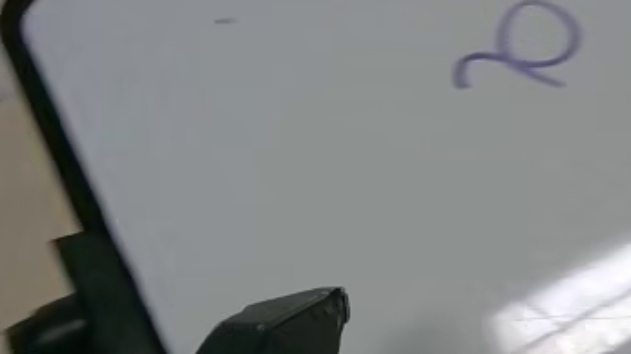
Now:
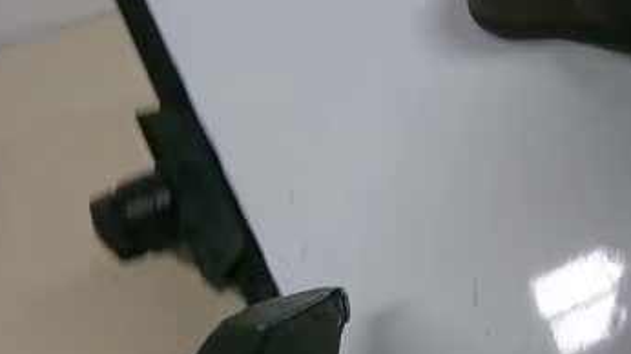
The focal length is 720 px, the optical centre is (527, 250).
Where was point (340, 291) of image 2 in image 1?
on the gripper
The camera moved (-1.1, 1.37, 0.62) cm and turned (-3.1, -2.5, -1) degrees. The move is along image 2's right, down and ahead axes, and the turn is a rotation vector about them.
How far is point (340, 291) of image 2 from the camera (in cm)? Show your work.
Match in image 1: it moves with the camera, so can't triangulate
Estimated depth ≈ 9.8 cm
